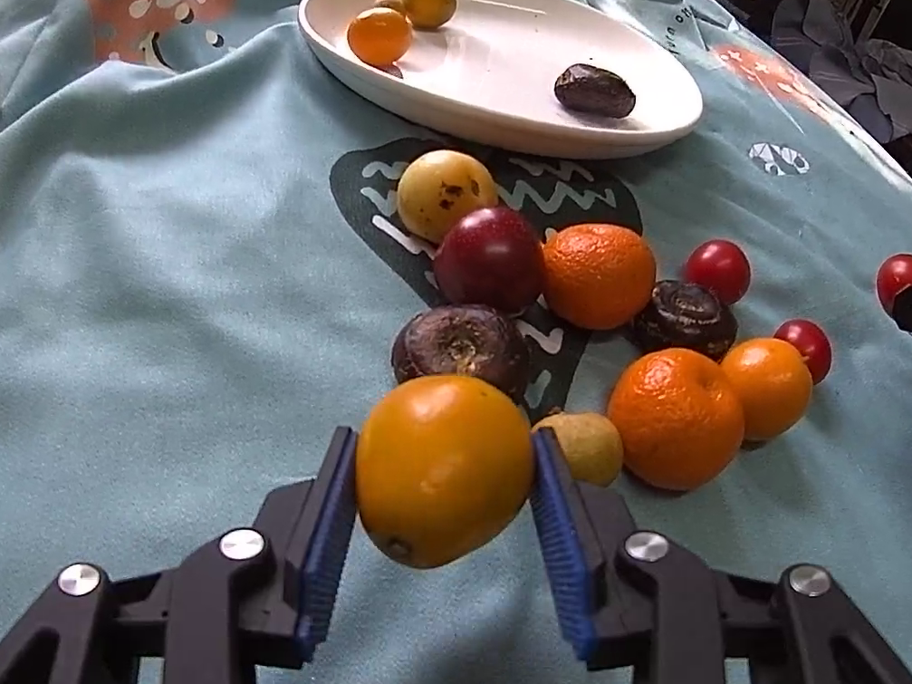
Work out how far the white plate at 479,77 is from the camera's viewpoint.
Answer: About 0.323m.
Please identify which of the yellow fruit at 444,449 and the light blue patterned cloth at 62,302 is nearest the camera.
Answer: The nearer one is the yellow fruit.
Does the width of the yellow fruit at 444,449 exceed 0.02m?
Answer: Yep
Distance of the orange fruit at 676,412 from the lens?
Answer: 0.148m, roughly.
